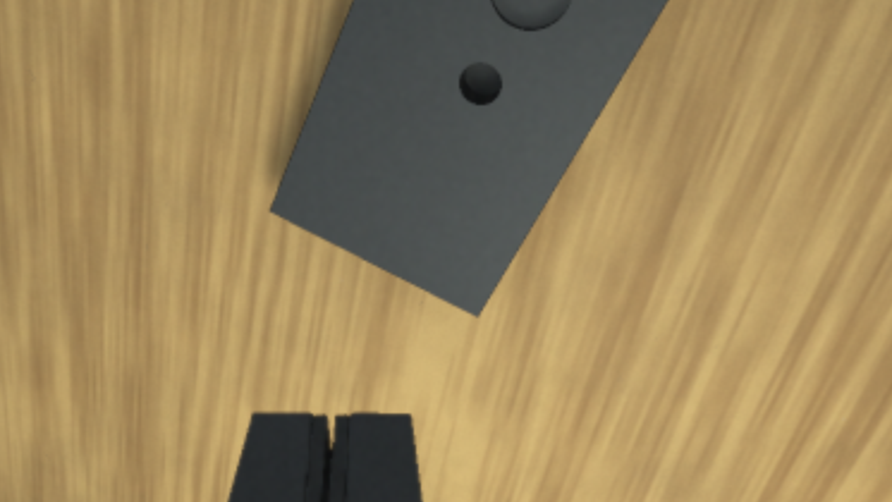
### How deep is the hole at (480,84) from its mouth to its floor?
9 mm.

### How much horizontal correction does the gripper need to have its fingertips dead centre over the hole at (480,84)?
8 mm.

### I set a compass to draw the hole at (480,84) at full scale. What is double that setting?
12 mm.

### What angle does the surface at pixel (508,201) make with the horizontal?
0 deg.

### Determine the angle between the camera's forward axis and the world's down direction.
29 deg.

